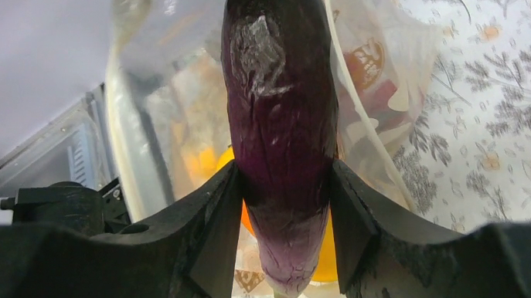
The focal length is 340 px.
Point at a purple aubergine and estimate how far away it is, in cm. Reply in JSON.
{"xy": [283, 108], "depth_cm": 11.2}
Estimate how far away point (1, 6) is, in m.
0.41
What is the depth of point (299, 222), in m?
0.14
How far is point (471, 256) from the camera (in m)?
0.04
